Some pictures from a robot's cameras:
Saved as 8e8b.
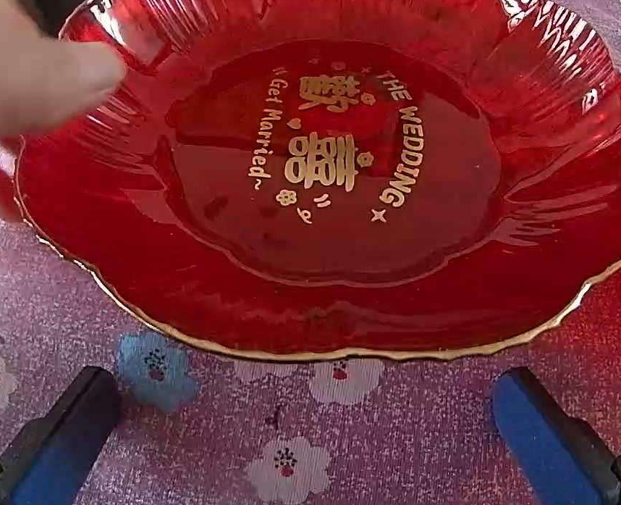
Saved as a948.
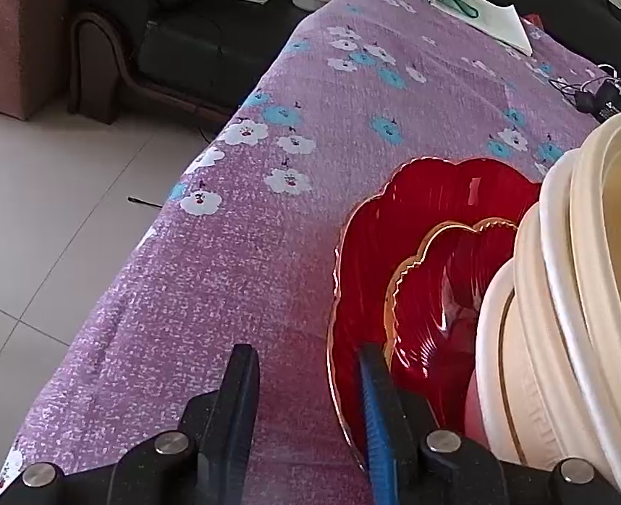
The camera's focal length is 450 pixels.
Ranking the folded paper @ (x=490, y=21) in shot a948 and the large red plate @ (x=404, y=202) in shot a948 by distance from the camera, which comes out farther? the folded paper
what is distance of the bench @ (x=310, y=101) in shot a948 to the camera 25.5 centimeters
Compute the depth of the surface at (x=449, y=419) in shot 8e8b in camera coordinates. 10.8 centimeters
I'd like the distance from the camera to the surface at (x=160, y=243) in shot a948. 16.6 centimeters
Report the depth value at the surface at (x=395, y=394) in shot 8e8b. 11.1 centimeters
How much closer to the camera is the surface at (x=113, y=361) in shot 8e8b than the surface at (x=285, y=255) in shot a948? 6.1 centimeters
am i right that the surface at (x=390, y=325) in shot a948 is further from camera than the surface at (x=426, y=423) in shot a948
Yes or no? yes
